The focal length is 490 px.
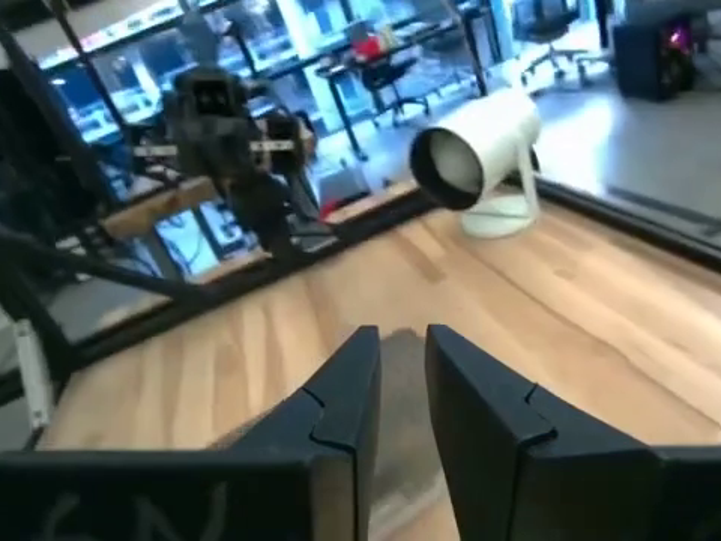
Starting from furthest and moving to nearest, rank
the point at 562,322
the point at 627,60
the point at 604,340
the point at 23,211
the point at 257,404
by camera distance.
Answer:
the point at 627,60 > the point at 23,211 > the point at 257,404 > the point at 562,322 > the point at 604,340

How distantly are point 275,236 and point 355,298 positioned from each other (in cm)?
18.2

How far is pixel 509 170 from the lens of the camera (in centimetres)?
59.7

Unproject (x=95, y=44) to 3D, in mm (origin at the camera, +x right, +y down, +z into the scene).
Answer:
(-2043, -1742, 3750)

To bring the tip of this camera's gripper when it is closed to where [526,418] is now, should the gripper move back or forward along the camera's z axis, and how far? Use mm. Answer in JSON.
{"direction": "back", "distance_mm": 44}

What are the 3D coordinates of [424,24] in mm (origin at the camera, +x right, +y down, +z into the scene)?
(564, -2165, 4271)

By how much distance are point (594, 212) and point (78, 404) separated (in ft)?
2.293

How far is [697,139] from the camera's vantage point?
2.637 m

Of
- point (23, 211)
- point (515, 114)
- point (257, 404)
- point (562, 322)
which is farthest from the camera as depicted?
point (23, 211)

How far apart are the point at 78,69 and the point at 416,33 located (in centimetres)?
270.2

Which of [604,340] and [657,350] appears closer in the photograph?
[657,350]

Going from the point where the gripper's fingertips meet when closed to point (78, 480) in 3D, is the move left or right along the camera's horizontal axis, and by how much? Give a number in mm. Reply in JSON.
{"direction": "left", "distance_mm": 31}

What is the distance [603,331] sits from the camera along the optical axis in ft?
1.380

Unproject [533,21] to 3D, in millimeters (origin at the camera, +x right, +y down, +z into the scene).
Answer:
(1589, -2276, 4410)

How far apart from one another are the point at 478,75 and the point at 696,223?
9.978 ft

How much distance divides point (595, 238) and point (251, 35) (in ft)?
13.495

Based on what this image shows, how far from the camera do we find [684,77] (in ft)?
10.481

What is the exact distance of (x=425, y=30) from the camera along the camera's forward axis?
14.062 feet

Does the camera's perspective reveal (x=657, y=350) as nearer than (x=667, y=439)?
No

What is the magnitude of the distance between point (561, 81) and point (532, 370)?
4.691 metres

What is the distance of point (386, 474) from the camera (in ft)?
1.232

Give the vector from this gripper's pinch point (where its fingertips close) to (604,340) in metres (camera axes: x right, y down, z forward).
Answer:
(0.196, 0.041, 0.302)

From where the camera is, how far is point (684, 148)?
259.3cm

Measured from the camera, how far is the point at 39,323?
711 millimetres

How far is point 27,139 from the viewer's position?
324.7cm

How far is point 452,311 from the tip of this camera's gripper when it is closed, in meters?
0.428

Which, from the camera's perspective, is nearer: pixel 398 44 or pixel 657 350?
pixel 657 350
